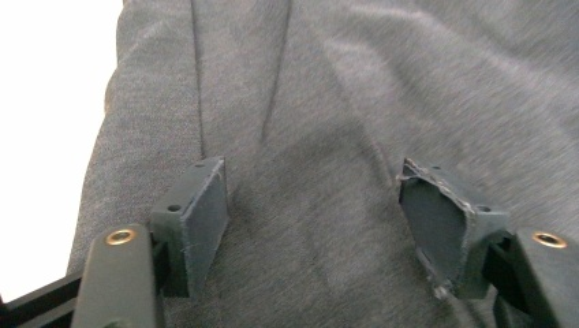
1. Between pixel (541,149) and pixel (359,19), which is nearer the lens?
pixel (541,149)
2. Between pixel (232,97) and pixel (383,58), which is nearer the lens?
pixel (232,97)
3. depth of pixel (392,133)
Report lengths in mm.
115 millimeters
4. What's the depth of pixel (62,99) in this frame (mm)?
128 millimeters
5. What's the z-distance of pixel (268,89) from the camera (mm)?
126 millimeters
